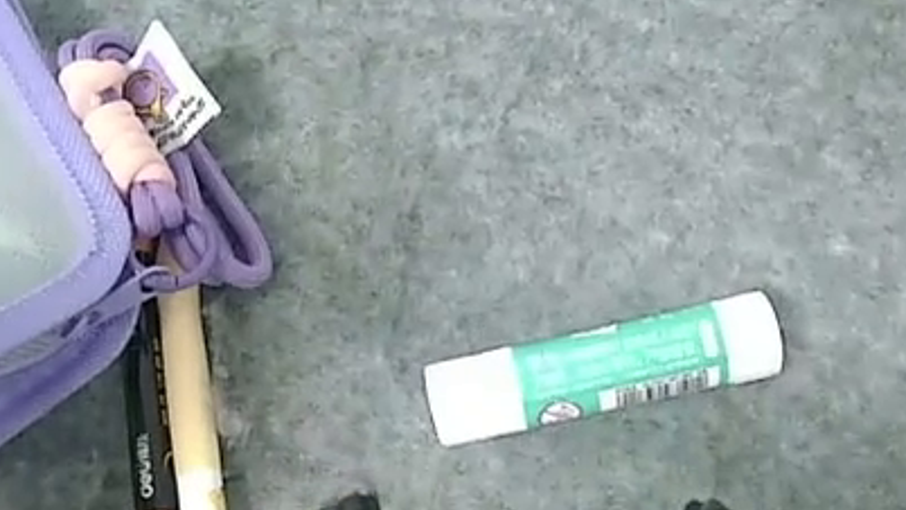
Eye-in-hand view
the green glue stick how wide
20 mm

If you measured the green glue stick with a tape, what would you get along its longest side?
84 mm

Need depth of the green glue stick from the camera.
235 mm

